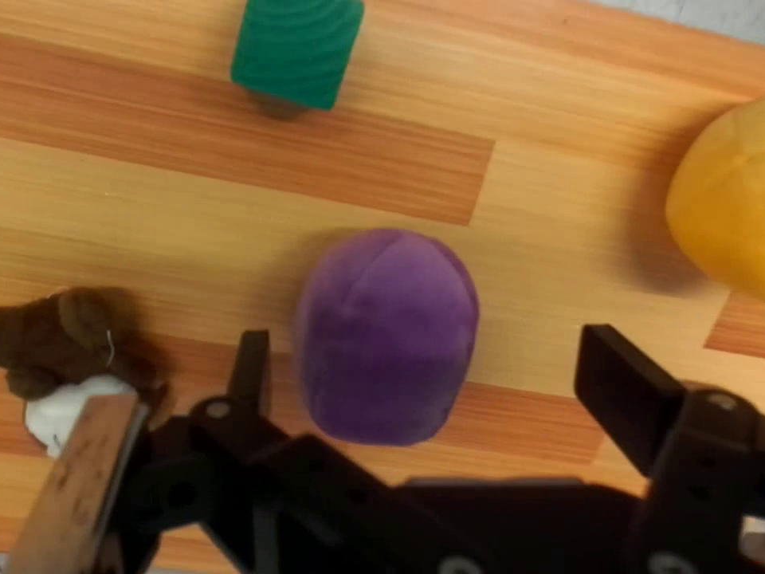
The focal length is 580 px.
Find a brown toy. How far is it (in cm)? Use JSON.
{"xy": [52, 341], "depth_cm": 19.1}
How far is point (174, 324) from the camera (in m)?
0.22
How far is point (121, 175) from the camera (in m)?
0.20
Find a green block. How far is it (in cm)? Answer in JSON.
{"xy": [297, 51], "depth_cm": 15.6}
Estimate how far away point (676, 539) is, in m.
0.07
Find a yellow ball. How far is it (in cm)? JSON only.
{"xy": [760, 199], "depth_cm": 17.1}
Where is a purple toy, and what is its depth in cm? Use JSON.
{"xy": [386, 339], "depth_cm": 17.3}
